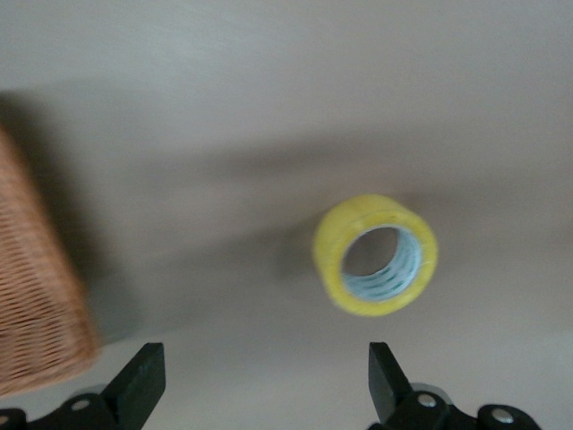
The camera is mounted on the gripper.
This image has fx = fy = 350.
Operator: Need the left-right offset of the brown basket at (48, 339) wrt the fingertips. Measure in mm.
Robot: 192 mm to the left to line up with the brown basket at (48, 339).
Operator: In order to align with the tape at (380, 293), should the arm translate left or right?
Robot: The tape at (380, 293)? right.
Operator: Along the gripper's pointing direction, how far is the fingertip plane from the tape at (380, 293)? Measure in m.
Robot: Approximately 0.171 m.
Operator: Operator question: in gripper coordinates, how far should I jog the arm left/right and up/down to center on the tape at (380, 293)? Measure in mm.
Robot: The in-plane displacement from the gripper axis to the tape at (380, 293) amounts to 99 mm to the right and 25 mm down.
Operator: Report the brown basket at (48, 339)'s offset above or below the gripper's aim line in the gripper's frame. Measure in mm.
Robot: In the gripper frame, the vertical correction needed to align with the brown basket at (48, 339) is 51 mm down.
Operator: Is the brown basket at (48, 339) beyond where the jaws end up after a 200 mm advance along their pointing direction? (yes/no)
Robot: No
